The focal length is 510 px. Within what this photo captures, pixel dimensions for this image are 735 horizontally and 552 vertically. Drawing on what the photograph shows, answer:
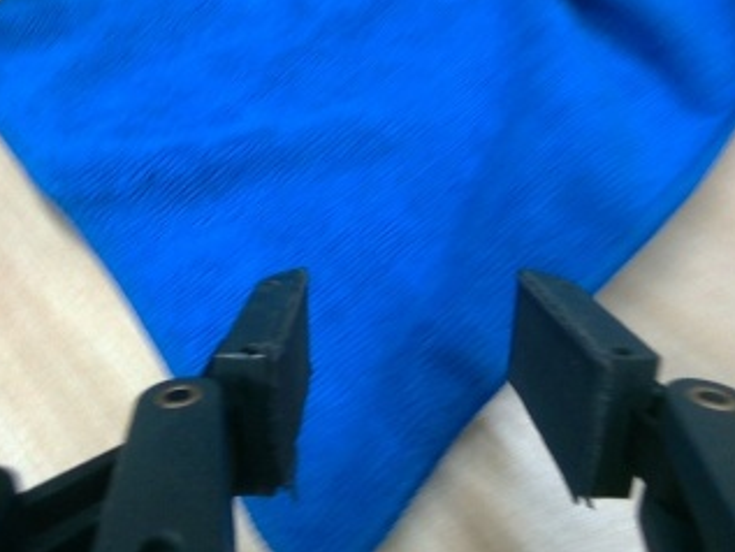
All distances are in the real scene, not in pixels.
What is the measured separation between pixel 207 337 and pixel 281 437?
0.265 ft

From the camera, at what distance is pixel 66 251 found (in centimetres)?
17.1

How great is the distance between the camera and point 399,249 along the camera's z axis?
0.158 meters

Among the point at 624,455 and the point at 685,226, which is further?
the point at 685,226

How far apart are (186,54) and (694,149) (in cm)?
19.3

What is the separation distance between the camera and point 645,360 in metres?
0.068

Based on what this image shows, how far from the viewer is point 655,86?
18.0 centimetres

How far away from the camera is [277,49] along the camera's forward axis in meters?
0.201

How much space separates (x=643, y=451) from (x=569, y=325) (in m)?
0.020

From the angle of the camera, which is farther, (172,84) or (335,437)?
(172,84)

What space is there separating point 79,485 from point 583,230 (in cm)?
14.2

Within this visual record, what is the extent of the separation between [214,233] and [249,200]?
1.6 cm

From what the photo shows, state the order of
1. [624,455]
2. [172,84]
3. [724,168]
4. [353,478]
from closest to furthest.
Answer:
[624,455] → [353,478] → [724,168] → [172,84]

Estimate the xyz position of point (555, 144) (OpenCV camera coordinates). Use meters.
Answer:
(0.062, -0.043, 0.166)

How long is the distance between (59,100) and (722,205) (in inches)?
9.59

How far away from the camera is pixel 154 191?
0.573 ft

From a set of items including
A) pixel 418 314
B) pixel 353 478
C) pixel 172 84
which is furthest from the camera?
pixel 172 84

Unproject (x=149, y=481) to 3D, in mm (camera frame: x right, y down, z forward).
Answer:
(-23, 21, 52)

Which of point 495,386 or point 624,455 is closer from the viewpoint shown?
point 624,455

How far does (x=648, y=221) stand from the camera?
15.2 centimetres

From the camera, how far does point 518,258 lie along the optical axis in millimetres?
150

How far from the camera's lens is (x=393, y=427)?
0.396 ft

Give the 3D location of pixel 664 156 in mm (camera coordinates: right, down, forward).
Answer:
(97, -39, 163)
